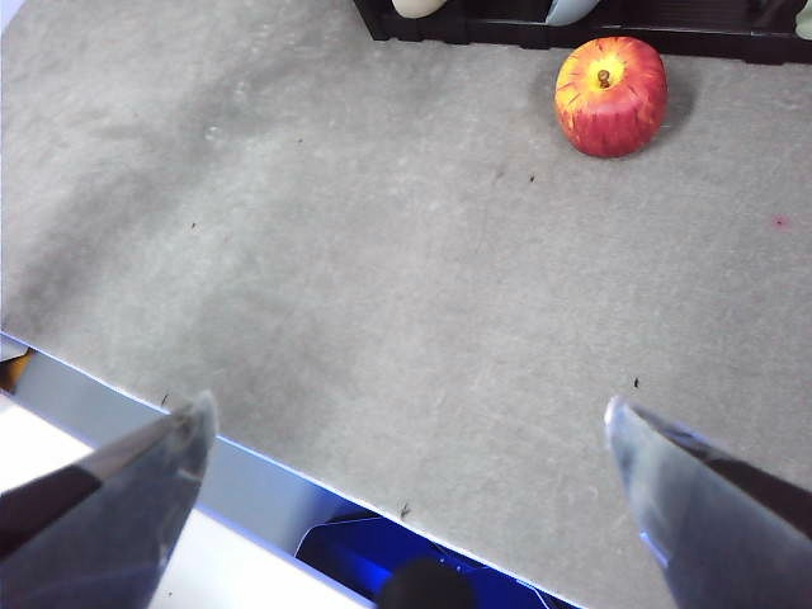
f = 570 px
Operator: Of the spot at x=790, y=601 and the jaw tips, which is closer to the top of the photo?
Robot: the jaw tips
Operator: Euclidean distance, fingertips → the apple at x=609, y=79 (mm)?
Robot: around 303 millimeters
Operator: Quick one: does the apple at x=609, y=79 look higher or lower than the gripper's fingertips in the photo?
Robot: higher
